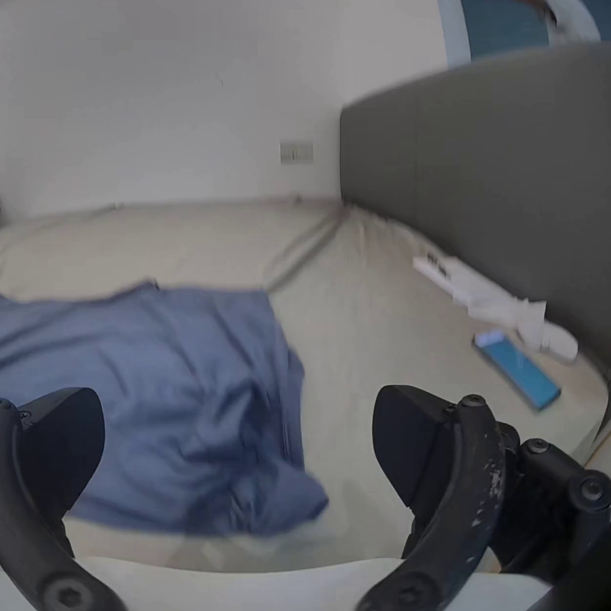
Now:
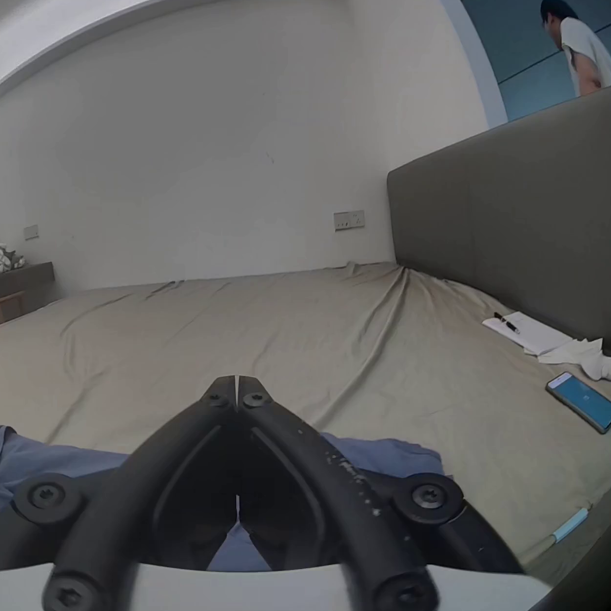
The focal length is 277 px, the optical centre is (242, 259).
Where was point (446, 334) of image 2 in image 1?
[369, 267]
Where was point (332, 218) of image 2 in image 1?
[278, 148]
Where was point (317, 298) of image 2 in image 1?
[247, 222]
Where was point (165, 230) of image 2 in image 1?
[107, 153]
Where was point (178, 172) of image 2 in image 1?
[123, 94]
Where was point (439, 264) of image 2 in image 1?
[380, 203]
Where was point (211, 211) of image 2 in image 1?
[154, 134]
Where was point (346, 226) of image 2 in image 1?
[293, 157]
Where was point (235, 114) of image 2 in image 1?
[188, 37]
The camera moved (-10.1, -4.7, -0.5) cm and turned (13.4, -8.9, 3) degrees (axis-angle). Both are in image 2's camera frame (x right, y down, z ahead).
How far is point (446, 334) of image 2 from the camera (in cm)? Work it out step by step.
Same point in image 1: (369, 267)
Lens distortion: too large to triangulate
Estimated depth ≈ 51.5 cm
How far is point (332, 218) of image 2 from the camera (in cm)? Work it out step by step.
Same point in image 1: (278, 148)
Lens distortion: too large to triangulate
Estimated depth ≈ 145.1 cm
